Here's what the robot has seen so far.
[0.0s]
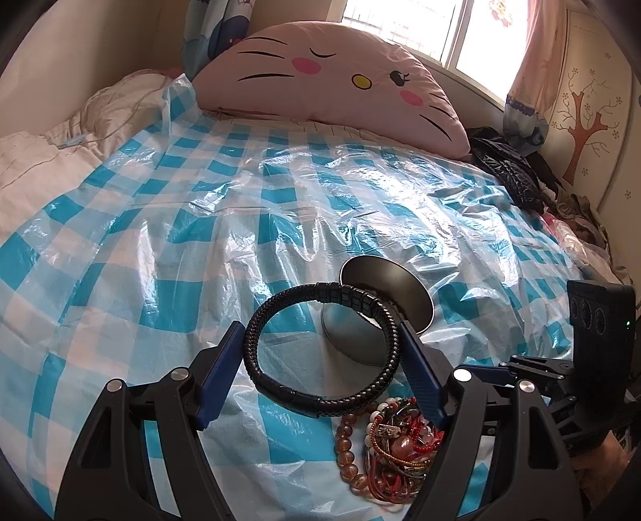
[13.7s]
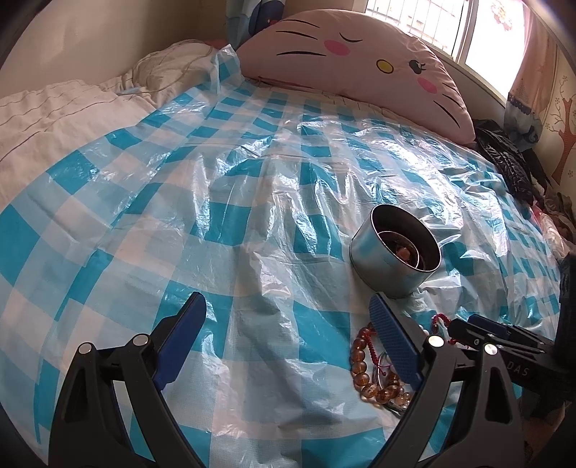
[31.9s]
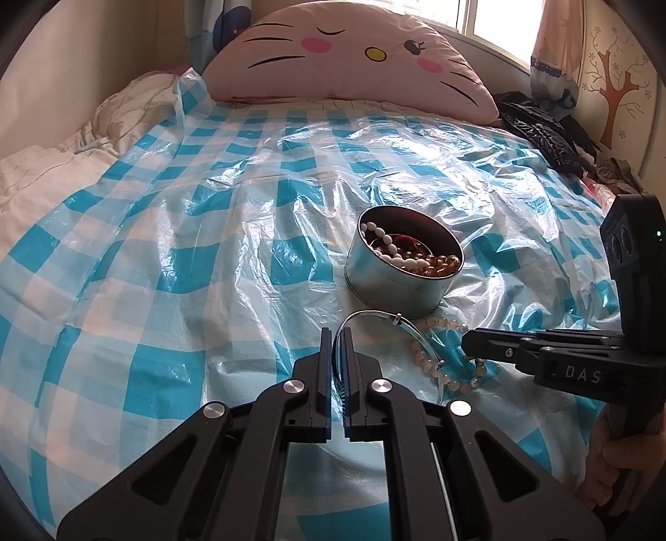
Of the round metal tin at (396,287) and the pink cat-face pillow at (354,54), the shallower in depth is the round metal tin.
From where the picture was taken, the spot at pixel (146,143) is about 345 mm away.
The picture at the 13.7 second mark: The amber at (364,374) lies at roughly 133 mm from the camera.
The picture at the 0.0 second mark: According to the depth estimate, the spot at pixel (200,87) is 577 mm from the camera.
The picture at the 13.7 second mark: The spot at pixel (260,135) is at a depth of 388 mm.
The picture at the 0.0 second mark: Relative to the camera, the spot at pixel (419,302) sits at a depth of 232 mm.
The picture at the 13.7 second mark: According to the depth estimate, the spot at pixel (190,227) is 208 mm from the camera.
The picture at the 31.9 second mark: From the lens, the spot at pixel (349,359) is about 95 mm away.
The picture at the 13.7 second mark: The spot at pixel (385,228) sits 249 mm from the camera.
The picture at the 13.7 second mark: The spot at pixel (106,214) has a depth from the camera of 167 mm.
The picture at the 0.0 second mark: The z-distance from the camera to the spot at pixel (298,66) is 617 mm.
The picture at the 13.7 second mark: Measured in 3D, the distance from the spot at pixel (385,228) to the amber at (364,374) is 172 mm.
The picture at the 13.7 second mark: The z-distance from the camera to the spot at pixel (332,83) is 682 mm.
